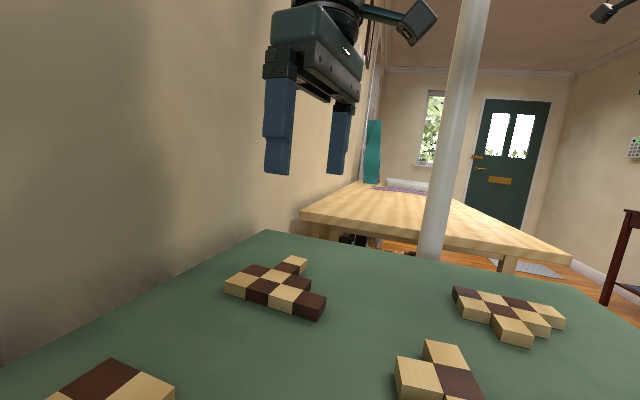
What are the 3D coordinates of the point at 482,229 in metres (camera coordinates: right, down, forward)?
(0.435, 0.079, 0.685)

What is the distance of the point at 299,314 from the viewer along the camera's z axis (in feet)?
0.722

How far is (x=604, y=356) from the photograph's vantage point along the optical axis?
0.216 metres

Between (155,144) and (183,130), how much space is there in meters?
0.039

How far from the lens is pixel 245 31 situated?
0.359 meters

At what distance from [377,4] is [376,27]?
0.170m

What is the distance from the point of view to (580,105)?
10.545ft

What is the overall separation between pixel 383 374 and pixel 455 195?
4.287 m

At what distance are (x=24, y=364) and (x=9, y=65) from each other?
0.568 ft

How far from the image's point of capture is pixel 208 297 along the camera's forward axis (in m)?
0.236

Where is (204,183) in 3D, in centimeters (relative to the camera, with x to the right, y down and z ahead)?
(-14.6, -2.1, 32.3)

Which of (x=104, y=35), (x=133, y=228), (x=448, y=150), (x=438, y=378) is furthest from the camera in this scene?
(x=448, y=150)

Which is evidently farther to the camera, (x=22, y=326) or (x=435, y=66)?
(x=435, y=66)

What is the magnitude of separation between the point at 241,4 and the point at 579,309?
0.562 meters

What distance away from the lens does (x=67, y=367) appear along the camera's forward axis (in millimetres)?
150

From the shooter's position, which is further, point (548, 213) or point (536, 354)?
point (548, 213)

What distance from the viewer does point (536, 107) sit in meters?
3.537

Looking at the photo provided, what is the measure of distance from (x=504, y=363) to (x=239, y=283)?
0.226 m

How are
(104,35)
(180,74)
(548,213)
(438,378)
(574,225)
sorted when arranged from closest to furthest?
(438,378), (104,35), (180,74), (574,225), (548,213)

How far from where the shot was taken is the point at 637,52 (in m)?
2.547

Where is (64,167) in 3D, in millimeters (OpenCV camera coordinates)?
(-179, -23, 179)

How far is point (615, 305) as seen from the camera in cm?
211.8
